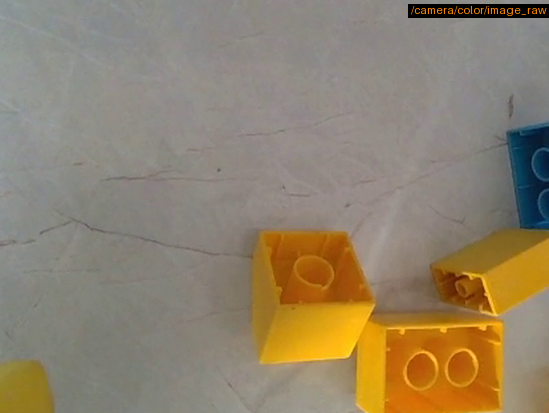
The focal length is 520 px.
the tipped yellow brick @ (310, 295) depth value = 16.2 centimetres
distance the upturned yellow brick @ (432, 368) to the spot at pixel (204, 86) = 12.2 centimetres
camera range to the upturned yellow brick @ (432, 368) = 17.4 centimetres
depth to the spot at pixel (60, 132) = 16.3 centimetres
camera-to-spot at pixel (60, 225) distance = 16.3 centimetres
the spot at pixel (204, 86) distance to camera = 17.5 centimetres
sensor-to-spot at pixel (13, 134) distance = 16.0 centimetres
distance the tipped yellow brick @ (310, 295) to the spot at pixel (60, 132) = 9.2 centimetres
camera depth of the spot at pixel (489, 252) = 18.5 centimetres
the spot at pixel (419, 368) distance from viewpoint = 17.3 centimetres
